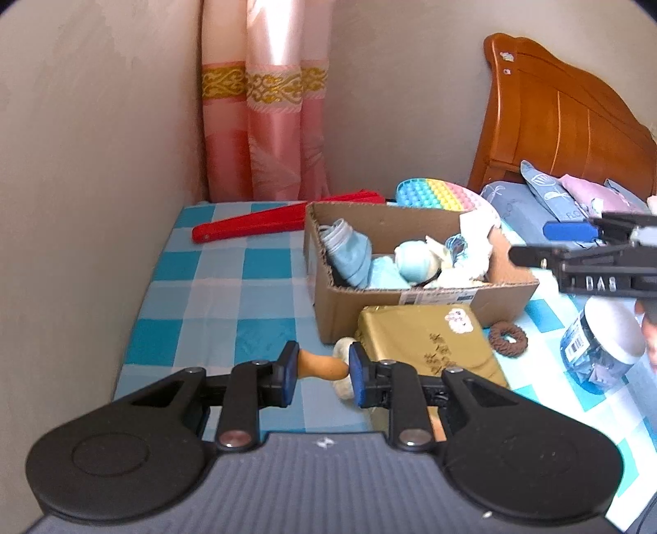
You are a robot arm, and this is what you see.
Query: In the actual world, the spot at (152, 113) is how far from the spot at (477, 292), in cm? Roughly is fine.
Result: About 40 centimeters.
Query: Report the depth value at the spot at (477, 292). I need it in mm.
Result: Maybe 247 millimeters.
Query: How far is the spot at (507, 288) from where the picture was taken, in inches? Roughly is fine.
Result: Its depth is about 10 inches.
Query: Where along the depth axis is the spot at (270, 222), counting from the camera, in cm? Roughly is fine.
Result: Roughly 40 centimeters from the viewpoint.
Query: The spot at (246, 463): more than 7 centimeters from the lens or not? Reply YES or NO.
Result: NO
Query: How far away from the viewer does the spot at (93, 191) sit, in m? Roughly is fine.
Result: It's roughly 0.19 meters from the lens.
